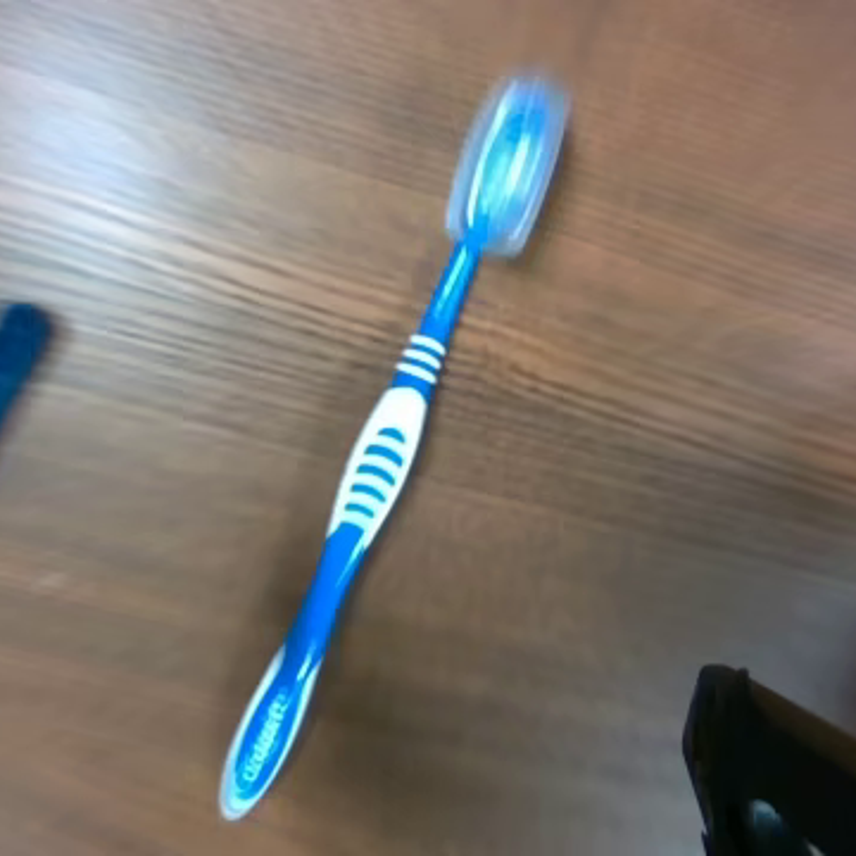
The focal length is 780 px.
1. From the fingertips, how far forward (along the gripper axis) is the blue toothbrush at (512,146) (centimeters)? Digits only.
9.2
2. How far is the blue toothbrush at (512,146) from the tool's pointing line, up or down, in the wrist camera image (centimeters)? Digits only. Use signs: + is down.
-5.5
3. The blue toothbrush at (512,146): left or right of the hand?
right
